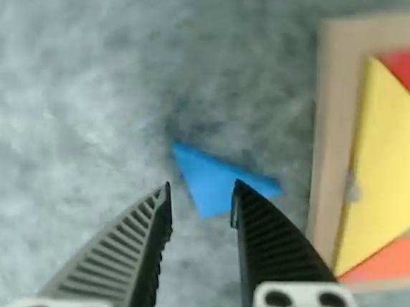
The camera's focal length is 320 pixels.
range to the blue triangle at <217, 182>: 12 cm.
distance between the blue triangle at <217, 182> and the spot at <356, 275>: 8 cm.
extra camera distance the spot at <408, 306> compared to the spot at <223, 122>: 6 cm.
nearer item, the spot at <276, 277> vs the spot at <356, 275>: The spot at <276, 277>.
